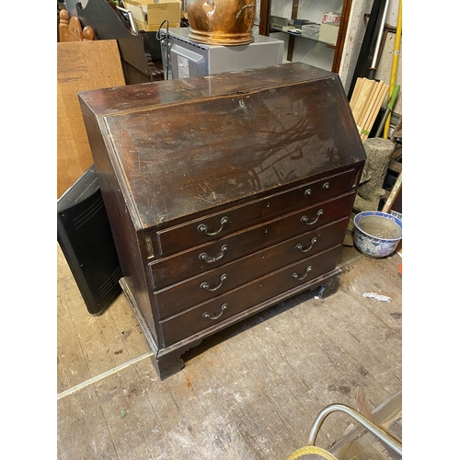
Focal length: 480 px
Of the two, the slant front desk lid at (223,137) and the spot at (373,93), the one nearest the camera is the slant front desk lid at (223,137).
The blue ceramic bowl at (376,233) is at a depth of 2.57 m.
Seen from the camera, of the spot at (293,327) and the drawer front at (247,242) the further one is the spot at (293,327).
